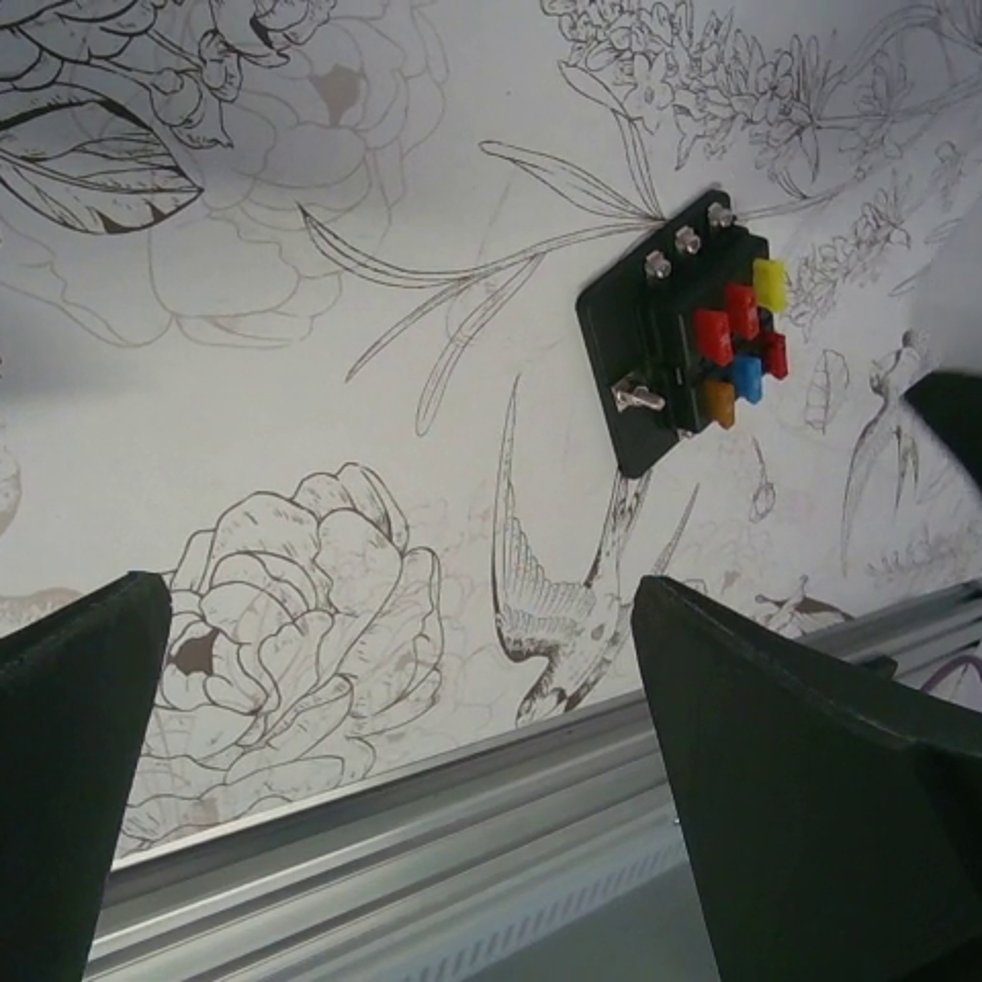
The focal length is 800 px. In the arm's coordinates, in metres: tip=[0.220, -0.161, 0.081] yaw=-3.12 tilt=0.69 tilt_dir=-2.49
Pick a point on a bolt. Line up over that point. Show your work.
Bolt: pixel (655, 266)
Where the gripper would land: (214, 444)
Error right in the picture ≈ 0.153 m
Error up in the picture ≈ 0.029 m
Picture right, in the arm's axes = (cos(yaw), sin(yaw)) = (cos(-3.12), sin(-3.12)) = (-1.000, -0.022)
Picture up, in the arm's axes = (-sin(yaw), cos(yaw)) = (0.022, -1.000)
Move = error right × picture right + error up × picture up = 0.153 × (-1.000, -0.022) + 0.029 × (0.022, -1.000) = (-0.152, -0.032) m
Target = tip + move = (0.220, -0.161) + (-0.152, -0.032) = (0.068, -0.193) m
Distance to move = √((-0.152)² + (-0.032)²) = 0.155 m
Lined up to begin with (within 0.02 m)? 0.155 ≥ 0.02, so no
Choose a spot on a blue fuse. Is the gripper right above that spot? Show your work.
Blue fuse: pixel (745, 369)
Where the gripper would land: (214, 444)
Error right in the picture ≈ 0.182 m
Error up in the picture ≈ -0.006 m (measured parallel to the ground, though from here the point appears above the landing spot)
Picture right, in the arm's axes = (cos(yaw), sin(yaw)) = (cos(-3.12), sin(-3.12)) = (-1.000, -0.022)
Picture up, in the arm's axes = (-sin(yaw), cos(yaw)) = (0.022, -1.000)
Move = error right × picture right + error up × picture up = 0.182 × (-1.000, -0.022) + (-0.006) × (0.022, -1.000) = (-0.182, 0.002) m
Target = tip + move = (0.220, -0.161) + (-0.182, 0.002) = (0.038, -0.159) m
Distance to move = √((-0.182)² + 0.002²) = 0.182 m
Lined up (within 0.02 m)? 0.182 ≥ 0.02, so no
